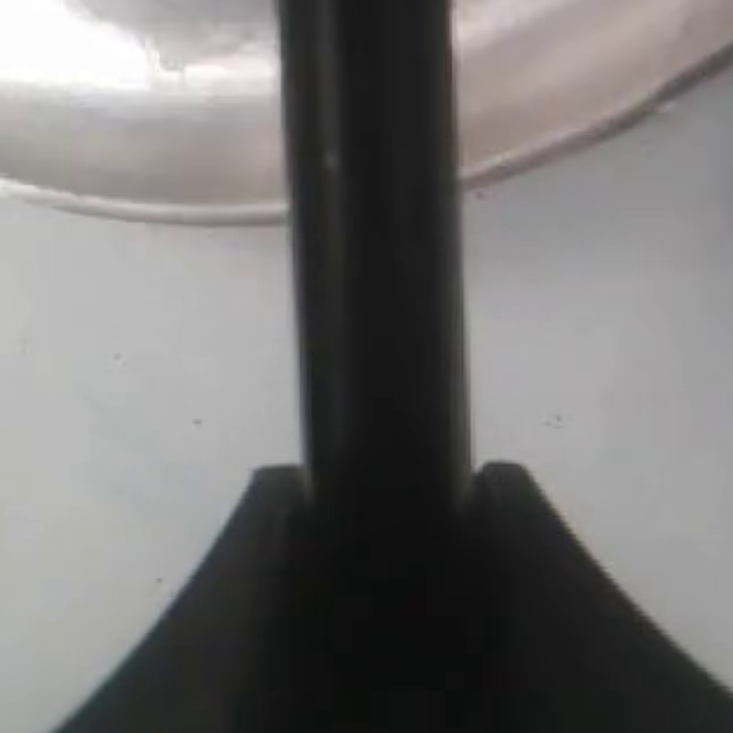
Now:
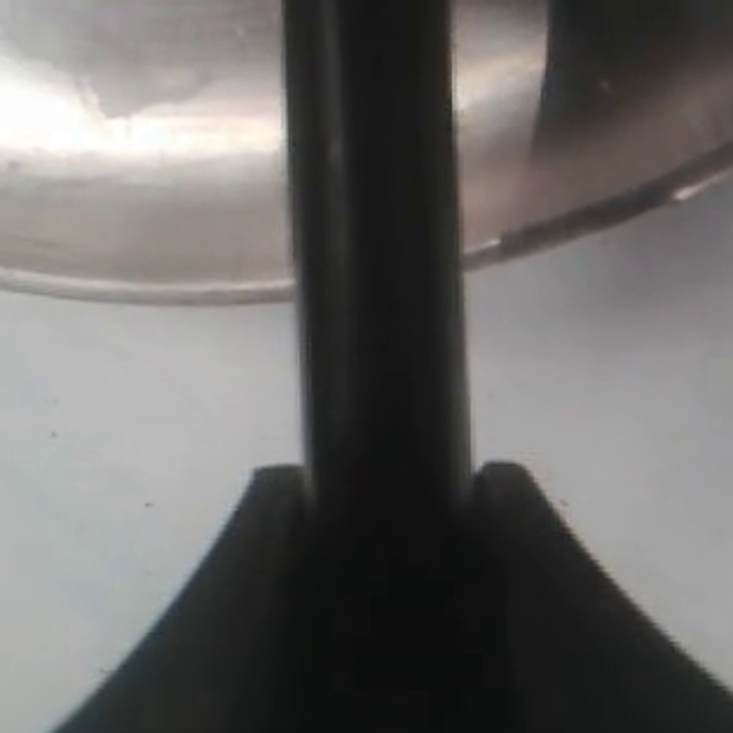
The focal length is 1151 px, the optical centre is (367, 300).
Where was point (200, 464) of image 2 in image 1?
[250, 385]
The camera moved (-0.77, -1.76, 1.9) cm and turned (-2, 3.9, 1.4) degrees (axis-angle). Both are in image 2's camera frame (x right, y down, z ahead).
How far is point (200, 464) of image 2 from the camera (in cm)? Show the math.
In image 1: (250, 385)
Lens distortion: small
Without the rotation = (250, 385) rotated by (2, -3.9, -1.4) degrees = (172, 349)
Disparity in y = 349 - 464 = -115 px
Pixels from centre = 349 - 300 = 49 px
Depth = (focal length · move down - pixels from centre · move ahead) / disparity = (1151 · (-1.76) - 49 · 1.9) / (-115) = (-2025.76 - 93.1) / (-115) = -2118.86 / (-115) = 18.4 cm
